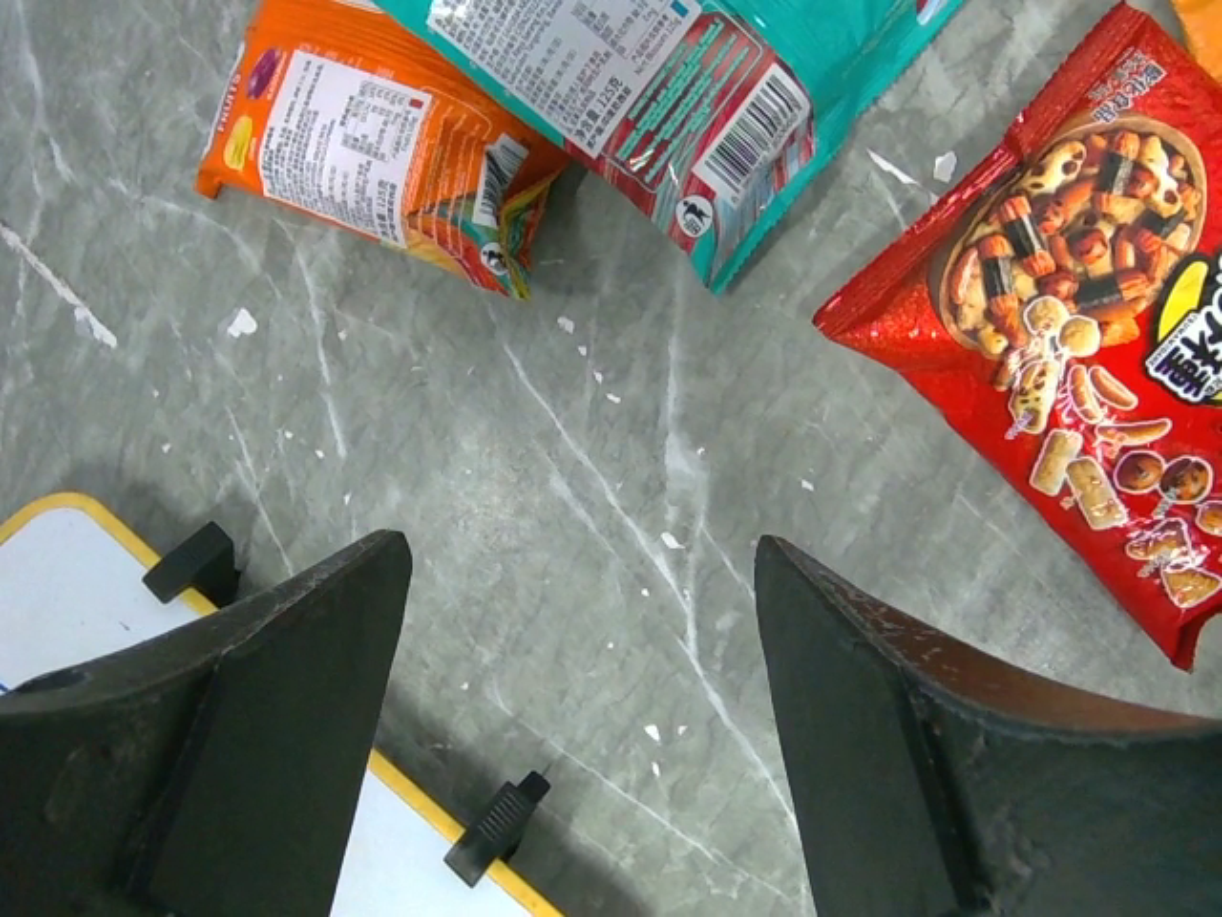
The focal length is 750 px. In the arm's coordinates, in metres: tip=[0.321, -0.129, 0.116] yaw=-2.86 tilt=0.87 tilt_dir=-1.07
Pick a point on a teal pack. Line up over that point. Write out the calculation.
Teal pack: at (707, 106)
Spot straight below the gripper: (699, 511)
Error right in the picture ≈ 0.009 m
Error up in the picture ≈ 0.116 m
Picture right, in the arm's axes = (cos(yaw), sin(yaw)) = (cos(-2.86), sin(-2.86)) = (-0.961, -0.278)
Picture up, in the arm's axes = (-sin(yaw), cos(yaw)) = (0.278, -0.961)
Move = error right × picture right + error up × picture up = 0.009 × (-0.961, -0.278) + 0.116 × (0.278, -0.961) = (0.024, -0.114) m
Target = tip + move = (0.321, -0.129) + (0.024, -0.114) = (0.345, -0.243) m
Distance to move = √(0.024² + (-0.114)²) = 0.116 m
Lined up already (within 0.02 m)? 0.116 ≥ 0.02, so no
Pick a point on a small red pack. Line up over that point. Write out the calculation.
Small red pack: at (1045, 306)
Spot straight below the gripper: (699, 511)
Error right in the picture ≈ 0.096 m
Error up in the picture ≈ 0.058 m
Picture right, in the arm's axes = (cos(yaw), sin(yaw)) = (cos(-2.86), sin(-2.86)) = (-0.961, -0.278)
Picture up, in the arm's axes = (-sin(yaw), cos(yaw)) = (0.278, -0.961)
Move = error right × picture right + error up × picture up = 0.096 × (-0.961, -0.278) + 0.058 × (0.278, -0.961) = (-0.076, -0.082) m
Target = tip + move = (0.321, -0.129) + (-0.076, -0.082) = (0.245, -0.211) m
Distance to move = √((-0.076)² + (-0.082)²) = 0.112 m
Lined up already (within 0.02 m)? 0.112 ≥ 0.02, so no
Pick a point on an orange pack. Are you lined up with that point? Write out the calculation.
Orange pack: at (350, 125)
Spot straight below the gripper: (699, 511)
Error right in the picture ≈ -0.101 m
Error up in the picture ≈ 0.121 m
Picture right, in the arm's axes = (cos(yaw), sin(yaw)) = (cos(-2.86), sin(-2.86)) = (-0.961, -0.278)
Picture up, in the arm's axes = (-sin(yaw), cos(yaw)) = (0.278, -0.961)
Move = error right × picture right + error up × picture up = -0.101 × (-0.961, -0.278) + 0.121 × (0.278, -0.961) = (0.131, -0.088) m
Target = tip + move = (0.321, -0.129) + (0.131, -0.088) = (0.452, -0.217) m
Distance to move = √(0.131² + (-0.088)²) = 0.158 m
Lined up (within 0.02 m)? 0.158 ≥ 0.02, so no
